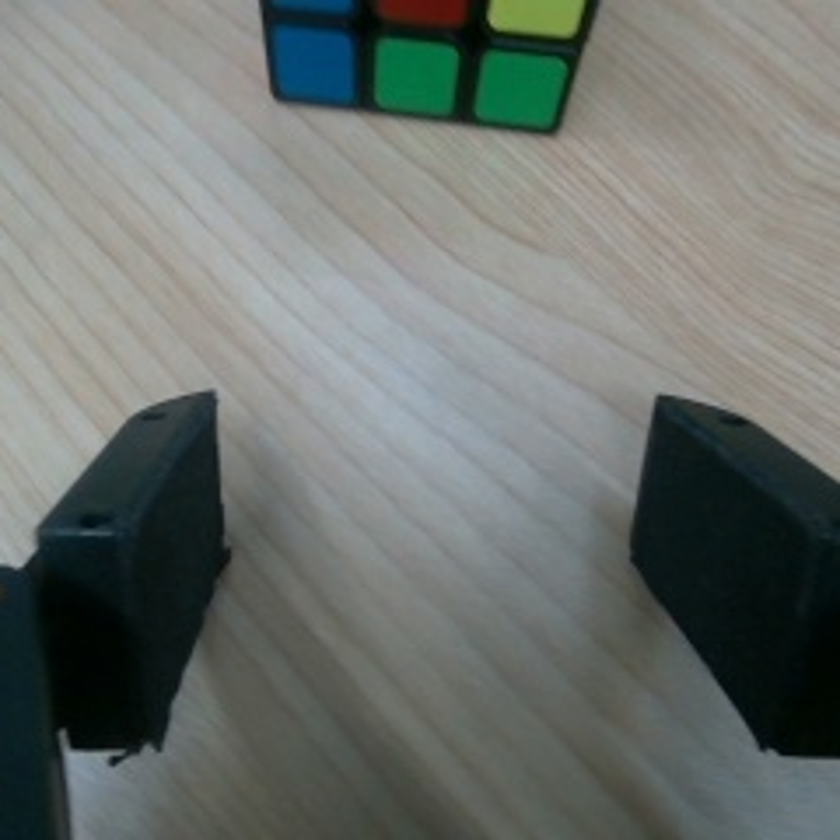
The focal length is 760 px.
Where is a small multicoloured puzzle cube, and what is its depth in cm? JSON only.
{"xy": [442, 61], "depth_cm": 13.2}
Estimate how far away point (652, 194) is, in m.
0.136
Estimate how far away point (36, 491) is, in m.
0.111
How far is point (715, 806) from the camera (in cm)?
9.1
